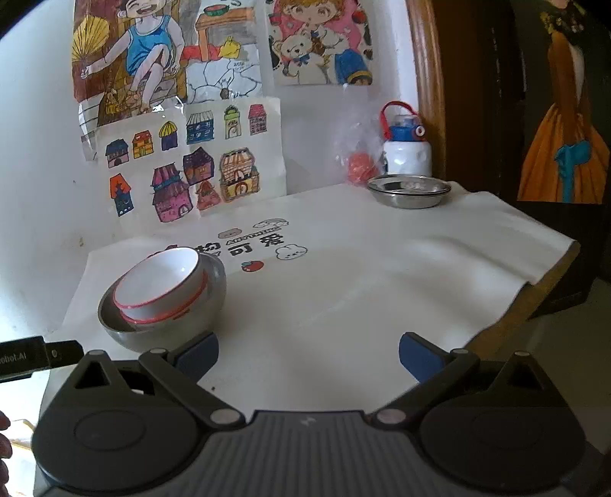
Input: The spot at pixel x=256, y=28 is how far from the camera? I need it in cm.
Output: ~41.5 centimetres.
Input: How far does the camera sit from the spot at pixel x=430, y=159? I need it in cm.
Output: ~55.8 centimetres.
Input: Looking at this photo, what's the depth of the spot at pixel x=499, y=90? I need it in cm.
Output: ~54.3 centimetres.
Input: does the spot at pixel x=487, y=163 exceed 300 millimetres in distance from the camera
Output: Yes.
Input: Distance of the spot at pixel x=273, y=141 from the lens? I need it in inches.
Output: ~21.4 inches.
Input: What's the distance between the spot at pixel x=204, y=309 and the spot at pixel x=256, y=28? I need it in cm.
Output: ~55.3 centimetres.
